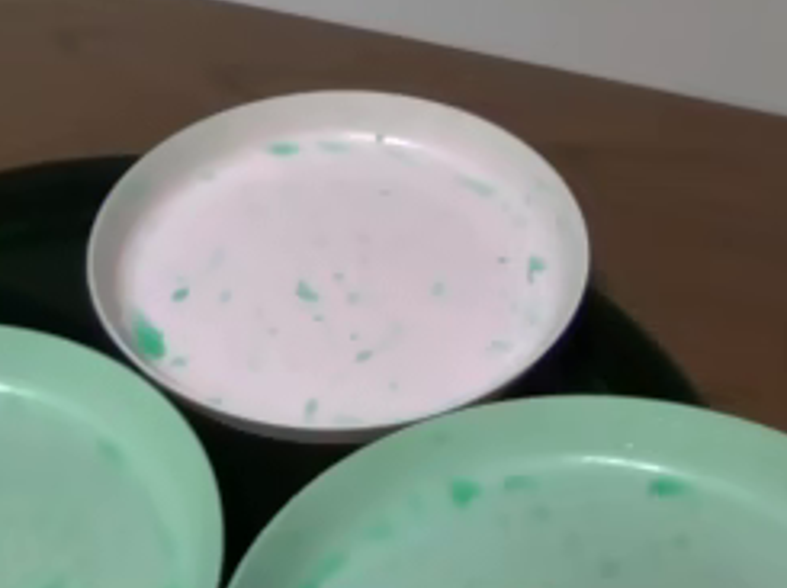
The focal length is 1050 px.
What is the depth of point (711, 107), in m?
0.58
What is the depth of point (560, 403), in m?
0.33
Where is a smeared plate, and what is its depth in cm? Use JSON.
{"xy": [338, 265], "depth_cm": 40.2}
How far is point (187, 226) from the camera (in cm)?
41.7
